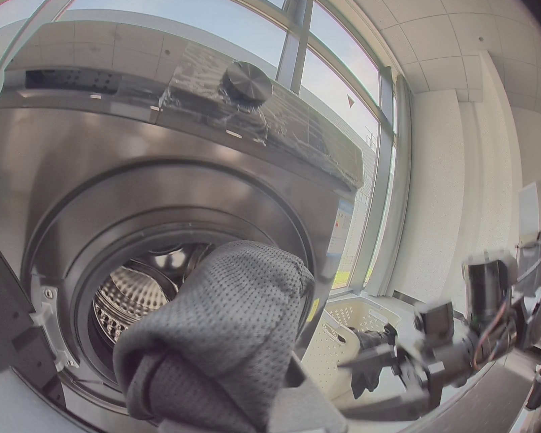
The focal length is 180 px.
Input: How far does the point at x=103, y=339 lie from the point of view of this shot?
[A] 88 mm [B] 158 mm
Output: [B] 158 mm
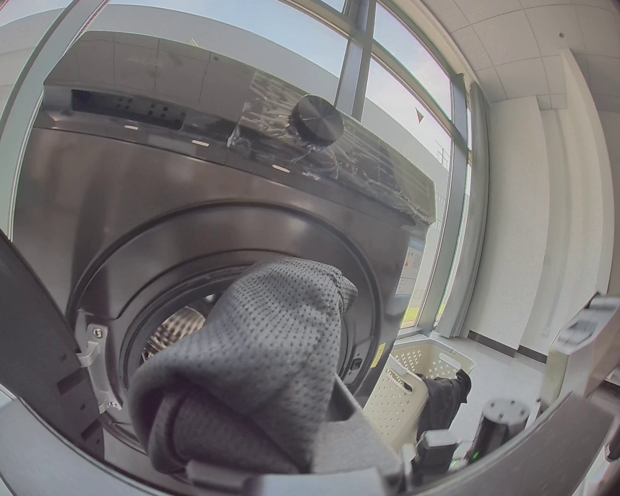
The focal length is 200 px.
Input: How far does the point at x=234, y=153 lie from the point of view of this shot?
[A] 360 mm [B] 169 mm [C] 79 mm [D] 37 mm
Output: [B] 169 mm
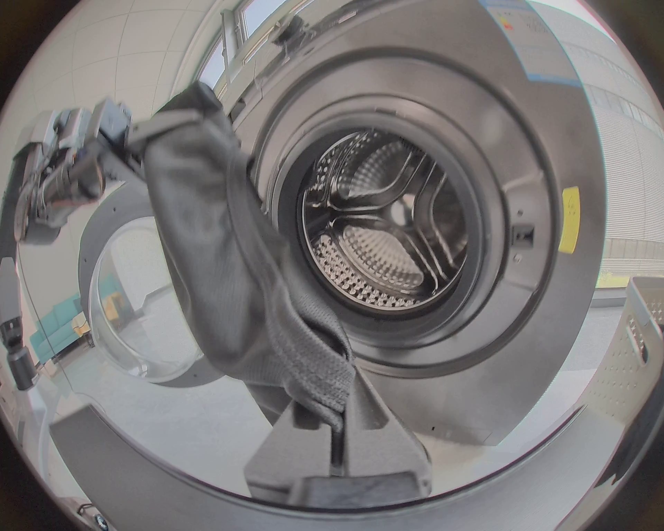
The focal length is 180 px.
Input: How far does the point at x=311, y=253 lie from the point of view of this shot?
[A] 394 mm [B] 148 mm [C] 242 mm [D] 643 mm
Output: [A] 394 mm
